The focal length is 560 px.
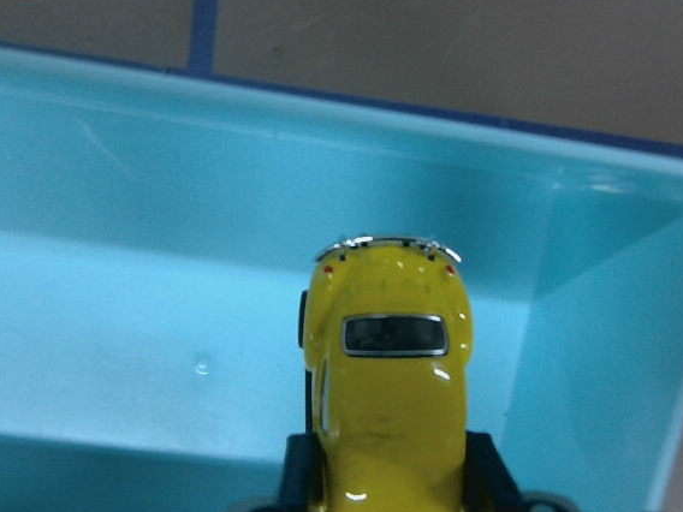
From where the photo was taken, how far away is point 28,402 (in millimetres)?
246

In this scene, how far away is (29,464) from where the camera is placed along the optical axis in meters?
0.251

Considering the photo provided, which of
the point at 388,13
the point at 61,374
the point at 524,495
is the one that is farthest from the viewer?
the point at 61,374

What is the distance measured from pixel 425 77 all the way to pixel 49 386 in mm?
209

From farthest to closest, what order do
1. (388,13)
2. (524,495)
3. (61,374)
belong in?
(61,374)
(388,13)
(524,495)

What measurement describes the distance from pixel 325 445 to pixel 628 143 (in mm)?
188

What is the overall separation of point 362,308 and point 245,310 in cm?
11.6

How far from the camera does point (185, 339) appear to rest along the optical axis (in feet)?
0.801

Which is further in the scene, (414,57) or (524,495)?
(414,57)

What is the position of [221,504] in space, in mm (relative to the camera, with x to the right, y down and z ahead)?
(-56, 116, 258)

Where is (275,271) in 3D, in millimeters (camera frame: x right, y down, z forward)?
(-28, 7, 240)

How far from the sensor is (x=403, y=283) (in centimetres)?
14.0

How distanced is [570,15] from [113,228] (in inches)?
8.23

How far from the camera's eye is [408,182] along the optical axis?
9.29 inches

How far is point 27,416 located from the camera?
24.7cm

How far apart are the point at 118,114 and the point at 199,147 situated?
0.111 ft

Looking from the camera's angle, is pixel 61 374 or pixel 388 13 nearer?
pixel 388 13

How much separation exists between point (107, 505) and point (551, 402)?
20.8 cm

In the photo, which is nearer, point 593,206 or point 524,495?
point 524,495

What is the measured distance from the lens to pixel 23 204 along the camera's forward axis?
0.758 ft

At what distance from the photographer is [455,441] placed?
0.132 meters

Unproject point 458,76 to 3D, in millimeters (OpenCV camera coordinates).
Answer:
(48, -74, 229)

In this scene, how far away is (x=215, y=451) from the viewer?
0.831 feet
